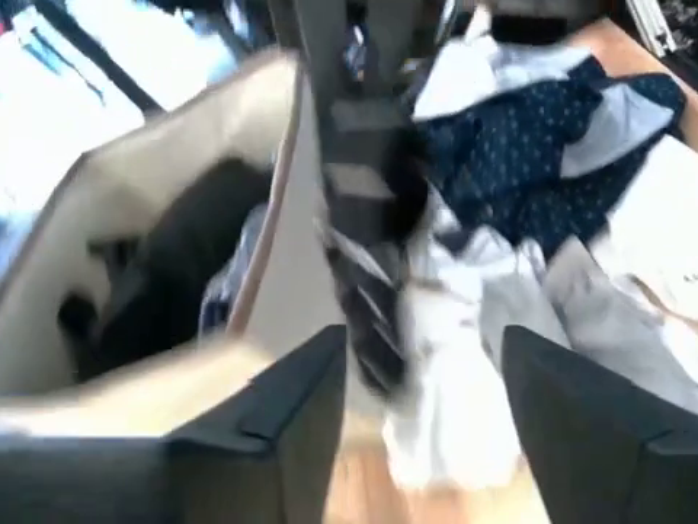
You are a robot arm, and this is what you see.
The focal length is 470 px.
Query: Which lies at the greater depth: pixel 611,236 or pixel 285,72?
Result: pixel 285,72
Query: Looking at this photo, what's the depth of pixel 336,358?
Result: about 0.088 m
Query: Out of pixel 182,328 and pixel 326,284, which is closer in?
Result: pixel 326,284
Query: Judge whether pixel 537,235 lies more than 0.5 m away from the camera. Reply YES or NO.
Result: NO
